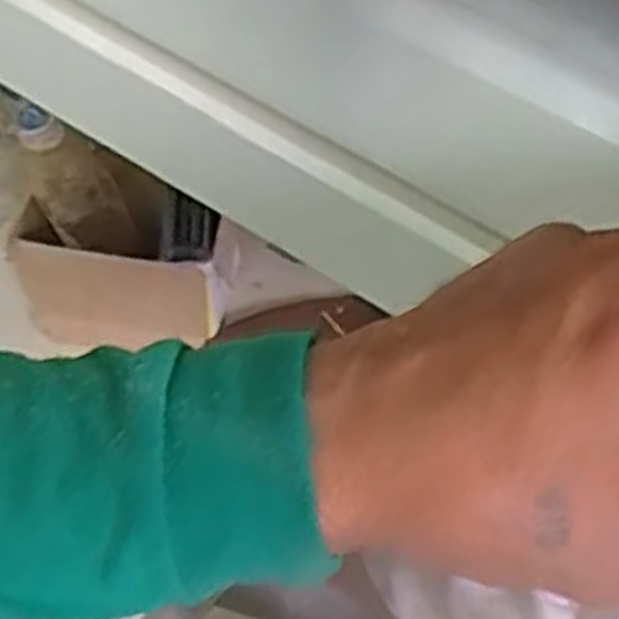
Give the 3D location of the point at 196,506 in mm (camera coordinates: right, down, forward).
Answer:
(-28, 49, 252)

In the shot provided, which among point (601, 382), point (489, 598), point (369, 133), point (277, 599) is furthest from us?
point (277, 599)

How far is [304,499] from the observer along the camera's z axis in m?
0.250

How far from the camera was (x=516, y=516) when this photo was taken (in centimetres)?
23.9

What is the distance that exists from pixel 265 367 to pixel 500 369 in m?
0.064

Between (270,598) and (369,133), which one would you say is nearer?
(369,133)

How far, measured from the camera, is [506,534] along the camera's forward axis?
0.240 meters

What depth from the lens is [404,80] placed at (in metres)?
0.297

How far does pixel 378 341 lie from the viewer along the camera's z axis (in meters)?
0.263

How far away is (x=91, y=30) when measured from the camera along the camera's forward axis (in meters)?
0.380

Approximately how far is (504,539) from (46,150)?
0.543 m

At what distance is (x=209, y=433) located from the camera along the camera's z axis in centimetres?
25.7

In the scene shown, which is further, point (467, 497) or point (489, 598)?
point (489, 598)

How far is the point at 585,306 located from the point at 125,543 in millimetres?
125

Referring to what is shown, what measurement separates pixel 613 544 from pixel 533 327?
0.057 m

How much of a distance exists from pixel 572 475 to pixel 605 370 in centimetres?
2.7

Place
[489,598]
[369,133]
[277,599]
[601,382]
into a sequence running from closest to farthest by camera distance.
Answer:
1. [601,382]
2. [489,598]
3. [369,133]
4. [277,599]

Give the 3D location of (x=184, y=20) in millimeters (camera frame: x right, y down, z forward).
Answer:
(-39, -91, 338)

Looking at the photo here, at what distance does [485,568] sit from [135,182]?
0.641 metres

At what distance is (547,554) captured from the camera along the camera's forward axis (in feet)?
0.797

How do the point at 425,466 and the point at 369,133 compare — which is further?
the point at 369,133

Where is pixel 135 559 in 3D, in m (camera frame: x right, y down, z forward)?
(-0.044, 0.063, 0.257)

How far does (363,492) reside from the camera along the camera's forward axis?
0.814 feet
